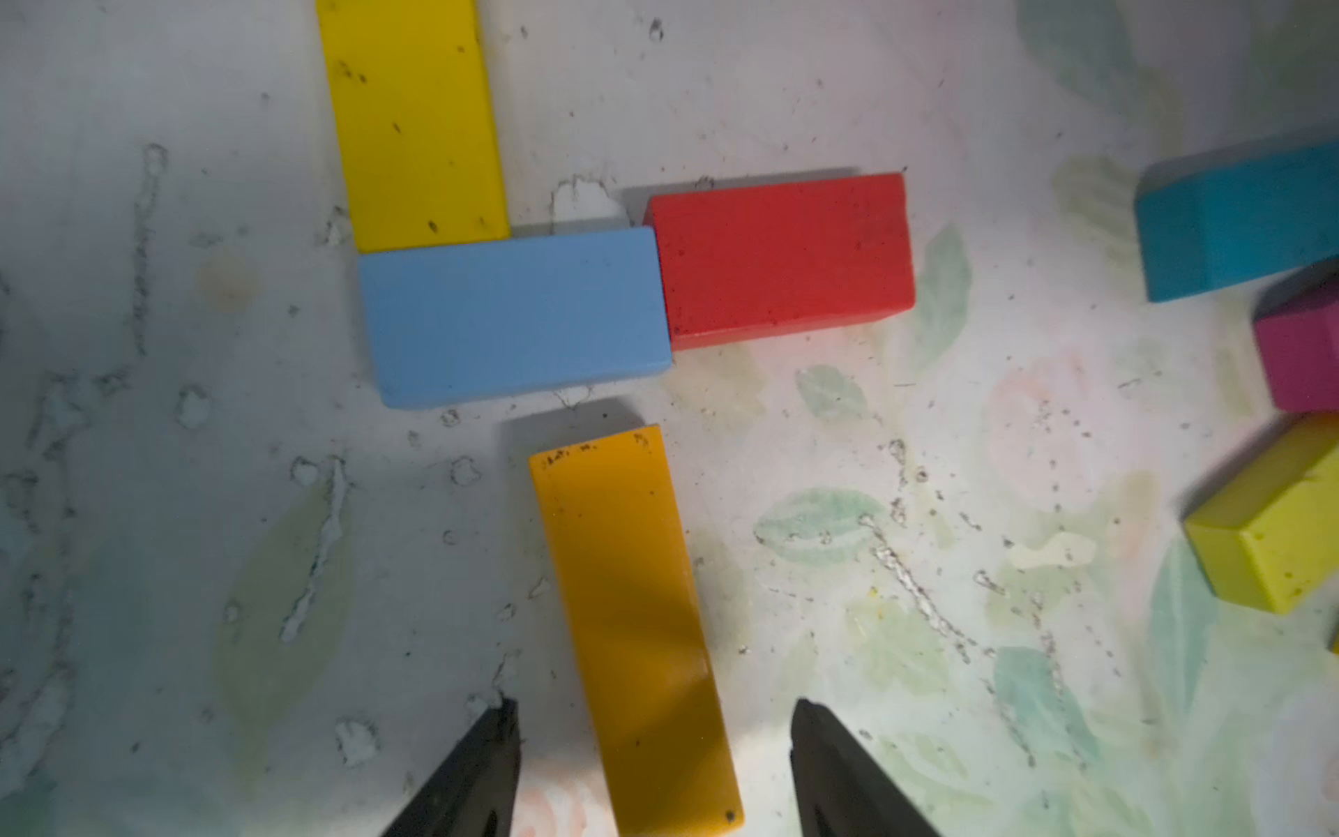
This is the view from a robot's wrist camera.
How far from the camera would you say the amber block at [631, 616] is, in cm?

9.5 cm

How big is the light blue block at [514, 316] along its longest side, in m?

0.059 m

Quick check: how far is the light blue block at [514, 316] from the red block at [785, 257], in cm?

5.9 cm

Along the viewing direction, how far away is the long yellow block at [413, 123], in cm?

9.0 cm

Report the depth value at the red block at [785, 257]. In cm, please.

10.2 cm

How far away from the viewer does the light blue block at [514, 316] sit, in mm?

94 mm

